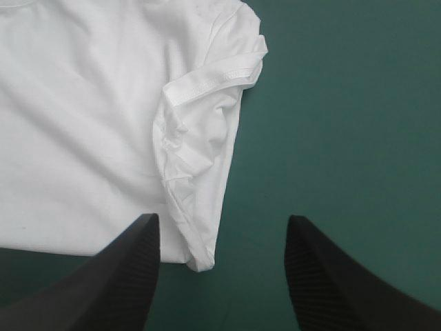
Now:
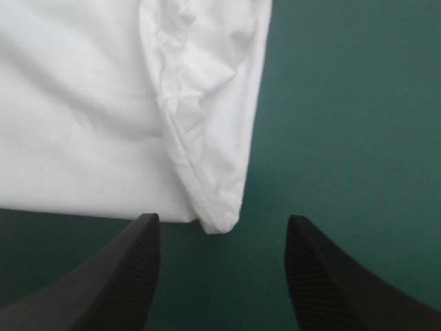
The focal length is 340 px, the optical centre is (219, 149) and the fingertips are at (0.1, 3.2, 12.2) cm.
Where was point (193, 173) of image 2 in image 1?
[189, 227]
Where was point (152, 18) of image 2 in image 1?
[161, 130]
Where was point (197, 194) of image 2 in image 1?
[192, 241]
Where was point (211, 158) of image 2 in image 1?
[197, 220]
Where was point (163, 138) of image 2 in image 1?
[167, 205]
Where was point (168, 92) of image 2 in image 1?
[169, 176]
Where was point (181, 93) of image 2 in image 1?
[177, 176]
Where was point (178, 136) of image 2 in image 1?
[177, 204]
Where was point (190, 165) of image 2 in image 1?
[187, 222]
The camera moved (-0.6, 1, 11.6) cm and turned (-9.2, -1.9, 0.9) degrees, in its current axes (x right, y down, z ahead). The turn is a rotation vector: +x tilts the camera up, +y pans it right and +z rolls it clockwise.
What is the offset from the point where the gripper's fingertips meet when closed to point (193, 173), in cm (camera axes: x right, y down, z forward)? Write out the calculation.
Match in image 1: (189, 227)
Lens distortion: small
With the camera's turn undone = (189, 227) rotated by (9.2, 1.9, -0.9) degrees = (202, 171)
Shift in x = 202 - 193 = 9 px, too small to triangulate
Estimated depth: about 21.6 cm
Right of the camera = (x - centre x) * depth / focal length = (193 - 219) * 21.6 / 340 = -1.7 cm
Down from the camera = (y - centre y) * depth / focal length = (173 - 149) * 21.6 / 340 = 1.5 cm
From the fingertips = (right, down, depth) - fingertips = (-1.7, 1.5, 21.6) - (0.1, 3.2, 12.2) = (-1.8, -1.7, 9.4) cm
Is that point where the fingertips would close? no
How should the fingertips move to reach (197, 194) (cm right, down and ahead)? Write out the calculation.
Match in image 1: (192, 241)
Lens distortion: small
With the camera's turn undone = (192, 241) rotated by (9.2, 1.9, -0.9) degrees = (205, 185)
Shift in y = 185 - 194 = -9 px, too small to triangulate
Estimated depth: about 21.8 cm
Right of the camera = (x - centre x) * depth / focal length = (197 - 219) * 21.8 / 340 = -1.4 cm
Down from the camera = (y - centre y) * depth / focal length = (194 - 149) * 21.8 / 340 = 2.9 cm
From the fingertips = (right, down, depth) - fingertips = (-1.4, 2.9, 21.8) - (0.1, 3.2, 12.2) = (-1.5, -0.3, 9.6) cm
Is that point where the fingertips would close? no
